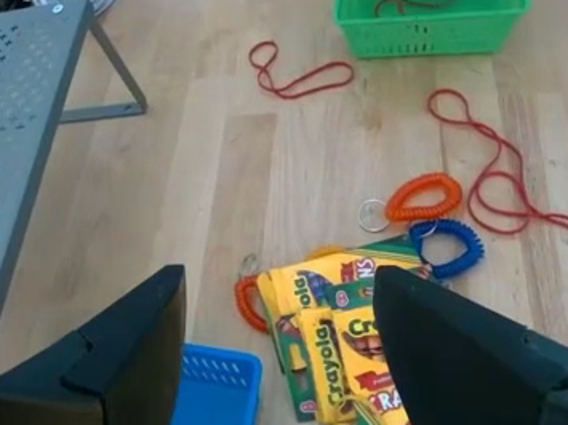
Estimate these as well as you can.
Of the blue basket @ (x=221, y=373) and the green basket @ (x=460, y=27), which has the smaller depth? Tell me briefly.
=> That would be the blue basket.
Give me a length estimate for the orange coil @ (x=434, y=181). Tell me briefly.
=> close to 5.2cm
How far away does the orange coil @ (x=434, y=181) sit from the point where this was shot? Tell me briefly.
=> Depth: 39.9cm.
